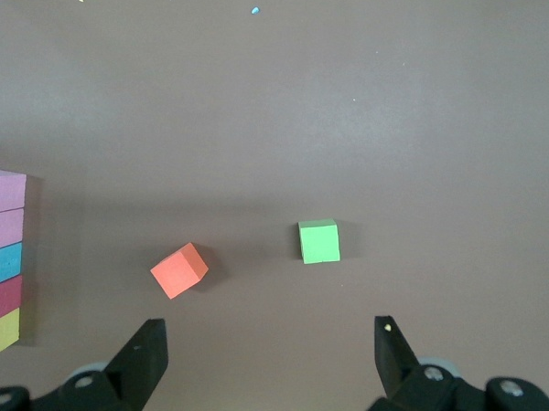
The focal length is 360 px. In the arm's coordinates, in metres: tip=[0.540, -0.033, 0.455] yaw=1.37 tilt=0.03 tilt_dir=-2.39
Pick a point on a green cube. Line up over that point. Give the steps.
Green cube: at (320, 242)
Spot straight below the gripper: (292, 201)
Offset right in the image ≈ 0.046 m
Offset up in the image ≈ -0.059 m
Image right, in the arm's axes = (cos(yaw), sin(yaw)) = (cos(1.37), sin(1.37)) = (0.199, 0.980)
Image up, in the arm's axes = (-sin(yaw), cos(yaw)) = (-0.980, 0.199)
Move = offset right × image right + offset up × image up = 0.046 × (0.199, 0.980) + (-0.059) × (-0.980, 0.199) = (0.067, 0.033) m
New position = tip + move = (0.540, -0.033) + (0.067, 0.033) = (0.607, 0.000) m
Length of the move = √(0.067² + 0.033²) = 0.075 m
Lined up before moving (within 0.02 m)? 0.075 ≥ 0.02, so no
